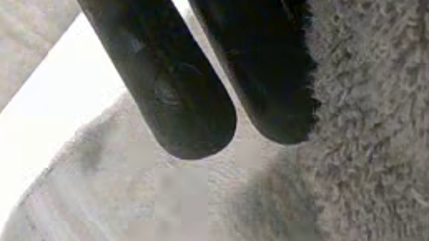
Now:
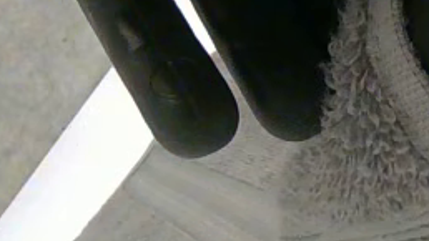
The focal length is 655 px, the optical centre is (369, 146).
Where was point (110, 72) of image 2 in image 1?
out of view
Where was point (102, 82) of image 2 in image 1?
out of view
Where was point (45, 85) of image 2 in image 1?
out of view
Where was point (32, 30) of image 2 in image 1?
out of view
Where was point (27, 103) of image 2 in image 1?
out of view
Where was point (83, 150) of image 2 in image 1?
out of view
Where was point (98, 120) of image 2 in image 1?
out of view
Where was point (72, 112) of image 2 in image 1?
out of view
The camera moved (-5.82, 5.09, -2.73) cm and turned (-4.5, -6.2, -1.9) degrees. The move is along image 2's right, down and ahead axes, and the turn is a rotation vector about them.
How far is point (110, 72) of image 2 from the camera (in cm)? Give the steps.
In image 1: out of view, so can't triangulate
Depth ~ 65.6 cm
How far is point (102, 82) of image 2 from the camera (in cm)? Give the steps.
In image 1: out of view, so can't triangulate
Depth ~ 65.7 cm
